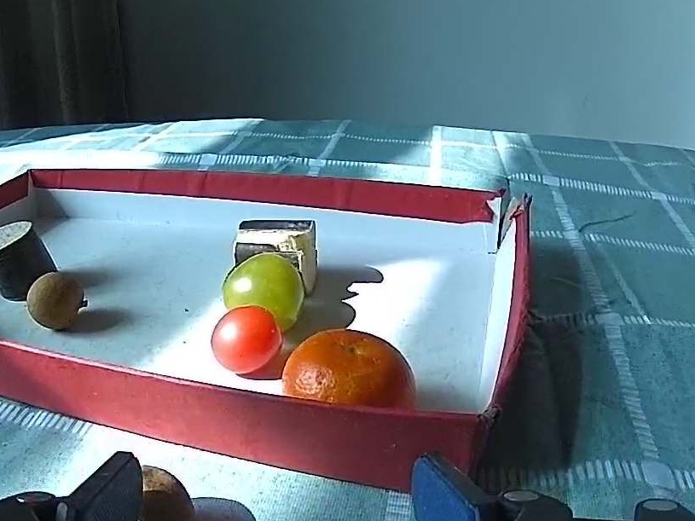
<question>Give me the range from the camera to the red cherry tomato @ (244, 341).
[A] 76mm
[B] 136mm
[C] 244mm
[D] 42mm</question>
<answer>C</answer>
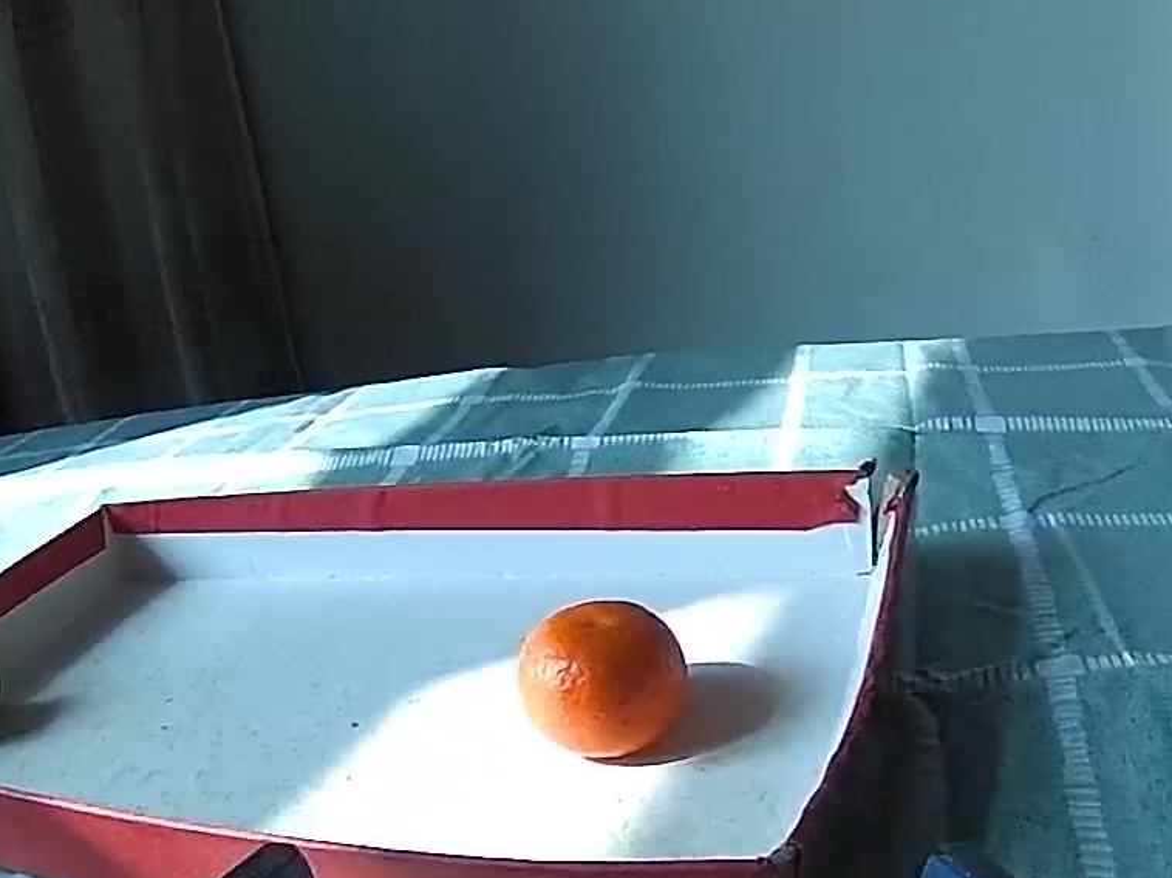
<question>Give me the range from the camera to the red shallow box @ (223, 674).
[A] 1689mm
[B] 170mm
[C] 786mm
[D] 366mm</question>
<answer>D</answer>
